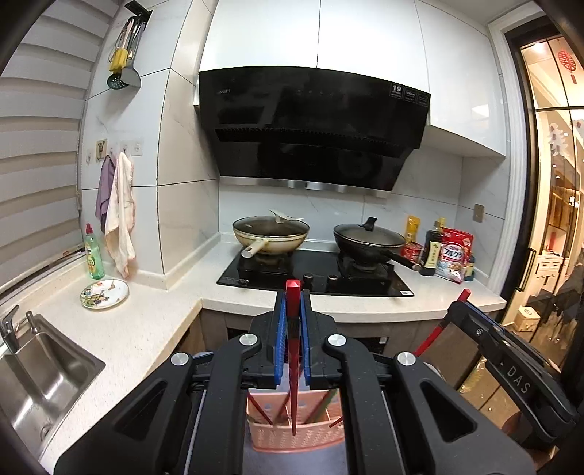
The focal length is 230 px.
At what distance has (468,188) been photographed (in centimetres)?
102.7

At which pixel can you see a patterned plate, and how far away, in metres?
(104,293), 0.555 metres

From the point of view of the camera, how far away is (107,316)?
474 millimetres

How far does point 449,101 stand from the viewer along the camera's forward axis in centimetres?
63.0

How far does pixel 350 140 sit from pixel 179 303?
0.896 meters

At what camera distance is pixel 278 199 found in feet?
3.874

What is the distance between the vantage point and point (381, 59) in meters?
0.607

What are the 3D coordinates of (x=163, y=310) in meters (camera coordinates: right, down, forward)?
(-0.395, 0.223, 0.577)

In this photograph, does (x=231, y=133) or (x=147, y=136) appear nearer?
(x=147, y=136)

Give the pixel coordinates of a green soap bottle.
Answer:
(92, 256)

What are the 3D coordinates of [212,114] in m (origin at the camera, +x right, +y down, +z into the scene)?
(-0.312, -0.480, 0.745)

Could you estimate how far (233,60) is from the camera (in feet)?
2.078

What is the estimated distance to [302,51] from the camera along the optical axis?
621mm

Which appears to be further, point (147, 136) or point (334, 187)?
point (334, 187)

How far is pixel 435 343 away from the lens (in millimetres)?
729

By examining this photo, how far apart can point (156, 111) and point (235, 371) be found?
76.3cm

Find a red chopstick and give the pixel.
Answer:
(294, 350)

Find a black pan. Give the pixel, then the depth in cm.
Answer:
[368,240], 82.2 cm

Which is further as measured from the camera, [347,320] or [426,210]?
[426,210]

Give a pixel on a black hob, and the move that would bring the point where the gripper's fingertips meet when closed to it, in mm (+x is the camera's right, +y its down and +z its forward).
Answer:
(317, 278), offset (99, 129, 755)

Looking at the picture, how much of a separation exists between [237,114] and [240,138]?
0.521 feet

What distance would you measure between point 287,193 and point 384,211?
54.7 centimetres

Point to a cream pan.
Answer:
[270,237]
